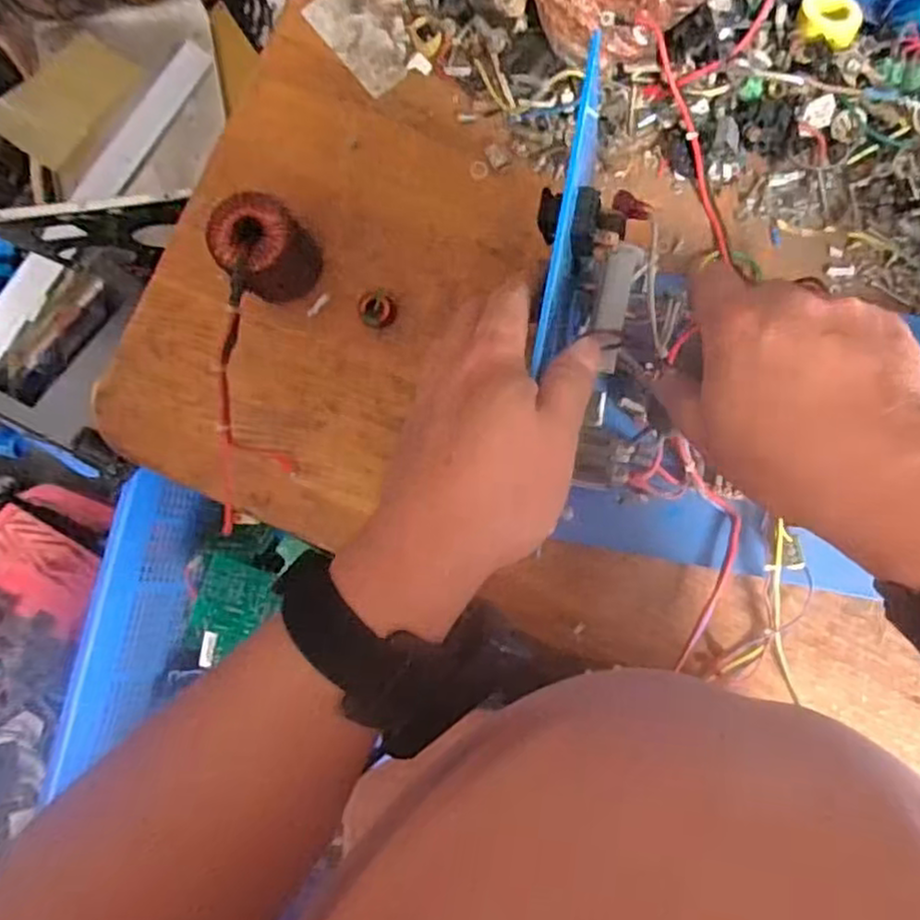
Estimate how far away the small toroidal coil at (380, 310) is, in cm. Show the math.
Edges: (379, 290), (379, 330)
Physical span ≈ 3.2 cm
Apparent span = 330 - 290 = 40 px
Focal length ≈ 710 px
Distance = focal length × physical span / apparent span = 710 × 3.2 / 40 = 56.8 cm
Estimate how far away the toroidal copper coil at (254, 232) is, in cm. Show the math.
Edges: (247, 192), (247, 284)
Physical span ≈ 6.5 cm
Apparent span = 284 - 192 = 92 px
Distance = focal length × physical span / apparent span = 710 × 6.5 / 92 = 50.2 cm
